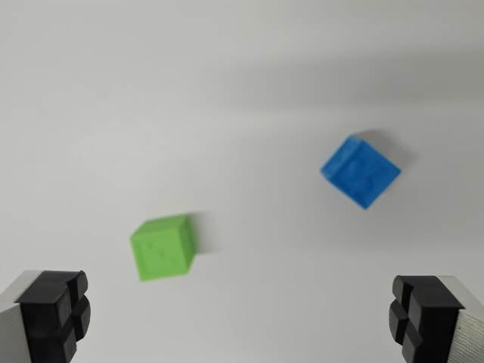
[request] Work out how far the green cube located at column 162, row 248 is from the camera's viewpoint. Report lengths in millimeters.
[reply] 423 mm.
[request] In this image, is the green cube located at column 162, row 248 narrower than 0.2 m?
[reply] Yes.
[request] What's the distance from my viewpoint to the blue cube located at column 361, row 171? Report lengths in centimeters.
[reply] 39.9 cm.
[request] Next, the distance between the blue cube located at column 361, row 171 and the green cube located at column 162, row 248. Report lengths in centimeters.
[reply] 22.9 cm.
